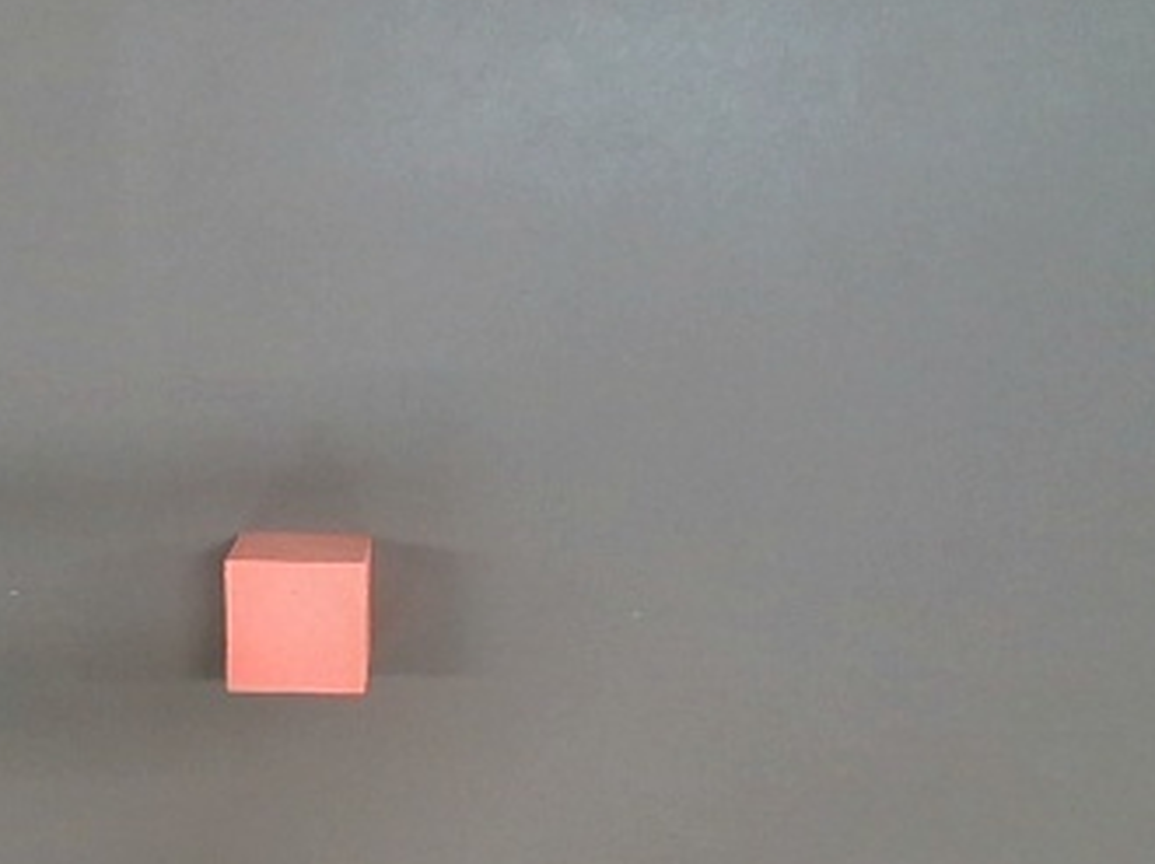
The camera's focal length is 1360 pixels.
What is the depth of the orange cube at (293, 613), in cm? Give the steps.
Actual size: about 6.1 cm
Edge pixels: (229, 613), (369, 613)
Apparent size = 369 - 229 = 140 px
Depth = focal length * actual size / apparent size = 1360 * 6.1 / 140 = 59.3 cm
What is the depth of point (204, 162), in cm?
61.5
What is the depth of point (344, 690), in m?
0.598
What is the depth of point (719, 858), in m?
0.669
